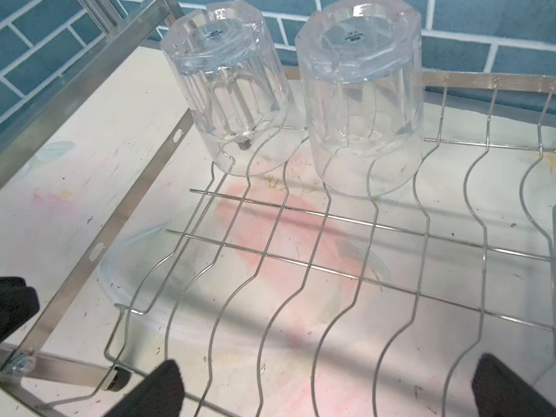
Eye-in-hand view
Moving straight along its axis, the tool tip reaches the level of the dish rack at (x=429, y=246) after one hundred thirty-six millimetres.
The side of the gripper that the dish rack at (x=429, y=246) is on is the right.
